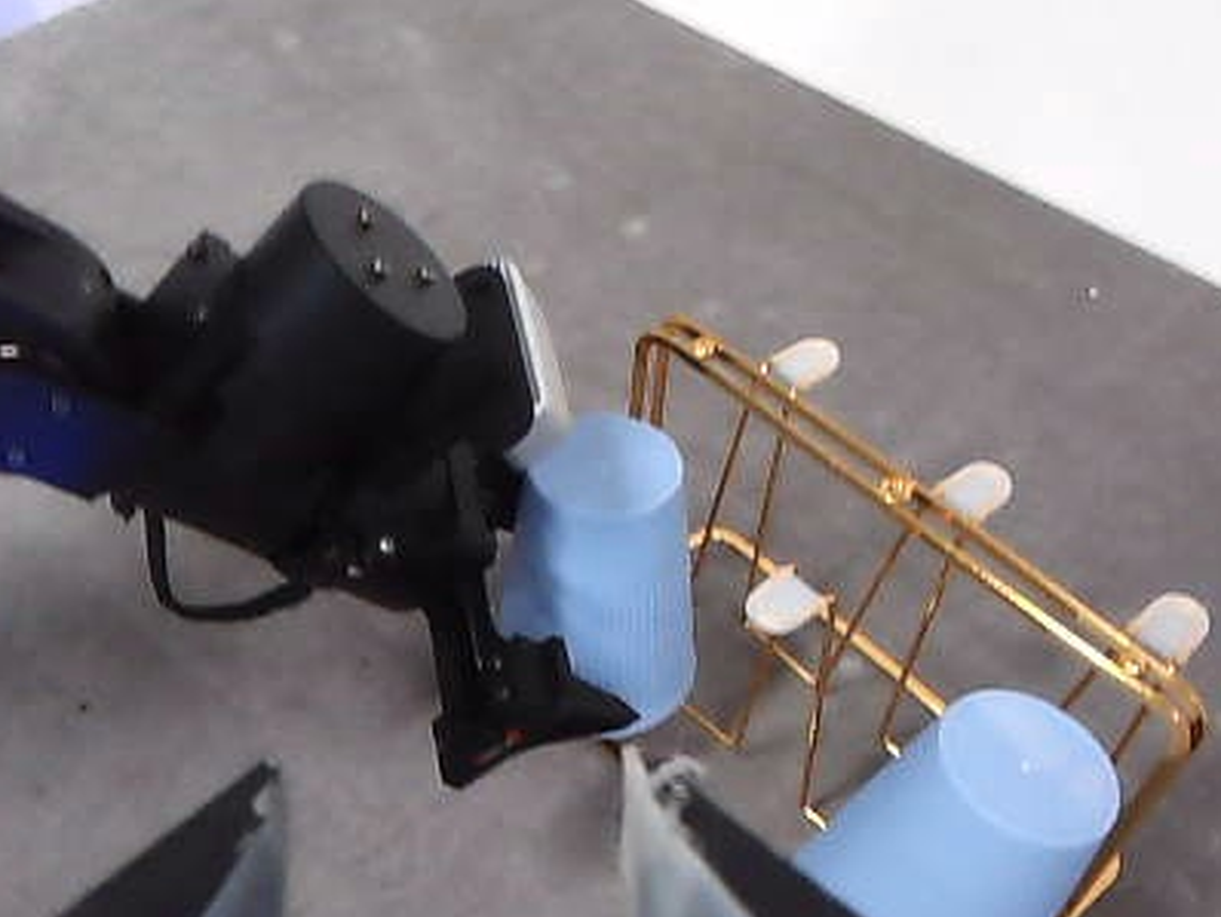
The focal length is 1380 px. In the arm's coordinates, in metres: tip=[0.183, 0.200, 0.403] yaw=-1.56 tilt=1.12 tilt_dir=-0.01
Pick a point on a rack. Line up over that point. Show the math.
Rack: at (915, 519)
Spot straight below the gripper: below the picture
Offset right in the picture ≈ 0.152 m
Offset up in the picture ≈ 0.237 m
Picture right, in the arm's axes = (cos(yaw), sin(yaw)) = (cos(-1.56), sin(-1.56)) = (0.011, -1.000)
Picture up, in the arm's axes = (-sin(yaw), cos(yaw)) = (1.000, 0.011)
Move = offset right × picture right + offset up × picture up = 0.152 × (0.011, -1.000) + 0.237 × (1.000, 0.011) = (0.239, -0.149) m
Goal = tip + move = (0.183, 0.200) + (0.239, -0.149) = (0.422, 0.051) m
Distance to move = √(0.239² + (-0.149)²) = 0.282 m
Lined up already (within 0.02 m)? 0.282 ≥ 0.02, so no
